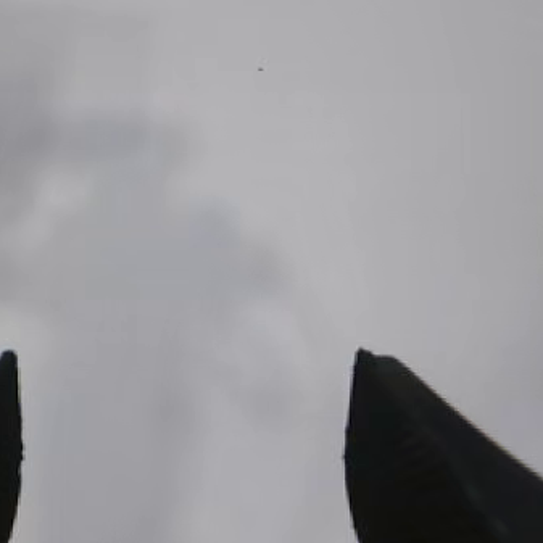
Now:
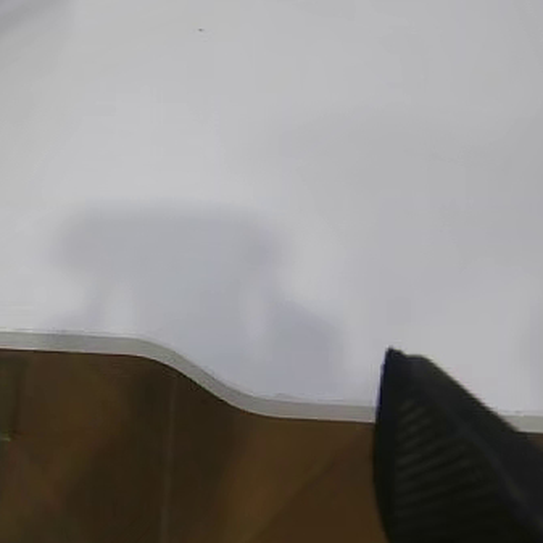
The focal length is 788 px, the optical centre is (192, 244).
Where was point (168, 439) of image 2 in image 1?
hidden
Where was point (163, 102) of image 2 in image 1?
[94, 343]
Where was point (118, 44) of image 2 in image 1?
[62, 275]
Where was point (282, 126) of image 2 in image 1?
[193, 380]
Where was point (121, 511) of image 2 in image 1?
out of view
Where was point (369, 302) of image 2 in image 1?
out of view
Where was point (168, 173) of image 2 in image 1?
[89, 419]
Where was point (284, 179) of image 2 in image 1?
[187, 437]
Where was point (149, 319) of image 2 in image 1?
out of view
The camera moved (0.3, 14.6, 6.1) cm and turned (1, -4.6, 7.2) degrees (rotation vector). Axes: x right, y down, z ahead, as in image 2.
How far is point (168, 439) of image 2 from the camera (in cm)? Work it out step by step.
In image 1: hidden, so can't triangulate
Estimated depth ≈ 112.2 cm
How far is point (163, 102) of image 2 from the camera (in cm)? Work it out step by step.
In image 1: (94, 343)
Lens distortion: small
Without the rotation = (94, 343) rotated by (-1, 4.6, -7.2) degrees = (171, 364)
Shift in y = 364 - 102 = 262 px
Pixels from centre = 364 - 244 = 120 px
Depth = (focal length * move down - pixels from centre * move ahead) / shift = (788 * 14.6 - 120 * 6.1) / 262 = (11504.8 - 732) / 262 = 10772.8 / 262 = 41.1 cm
